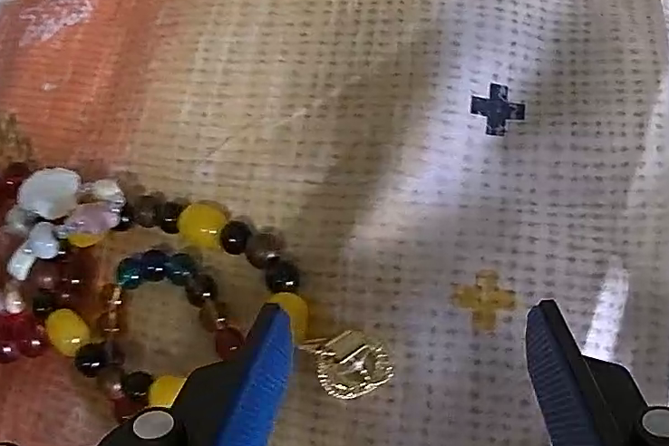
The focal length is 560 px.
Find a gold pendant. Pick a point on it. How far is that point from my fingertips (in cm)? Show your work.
Where the fingertips would meet: pixel (422, 338), depth ≈ 12.9 cm
Gold pendant: pixel (354, 364), depth ≈ 13.5 cm
Ahead = object depth - fingertip depth = 13.5 - 12.9 = 0.6 cm
Right of the fingertips ≈ -1.7 cm
Down from the fingertips ≈ 0.9 cm
Distance = sqrt(ahead^2 + right^2 + down^2) = sqrt(0.6^2 + (-1.7)^2 + 0.9^2) = 2.0 cm
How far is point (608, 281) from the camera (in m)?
0.137
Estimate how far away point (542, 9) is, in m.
0.169
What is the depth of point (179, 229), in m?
0.152
